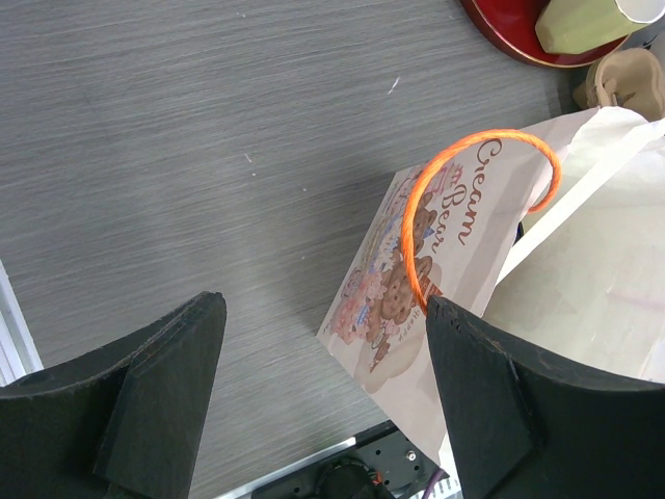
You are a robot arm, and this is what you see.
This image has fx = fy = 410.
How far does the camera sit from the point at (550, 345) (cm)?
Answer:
Depth: 30.9 cm.
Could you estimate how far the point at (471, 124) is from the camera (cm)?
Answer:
The camera is 49.2 cm from the point at (471, 124).
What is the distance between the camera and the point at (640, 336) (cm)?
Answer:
It's about 25.2 cm away.
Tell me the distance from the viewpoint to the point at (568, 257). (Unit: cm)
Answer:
It's roughly 32.6 cm from the lens.
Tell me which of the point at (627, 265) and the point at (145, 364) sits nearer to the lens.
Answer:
I'd say the point at (145, 364).
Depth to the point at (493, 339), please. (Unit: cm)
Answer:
The point at (493, 339) sits about 9.7 cm away.
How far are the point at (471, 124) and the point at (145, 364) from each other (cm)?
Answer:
approx 49.0 cm
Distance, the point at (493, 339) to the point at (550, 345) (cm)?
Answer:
My estimate is 25.2 cm.
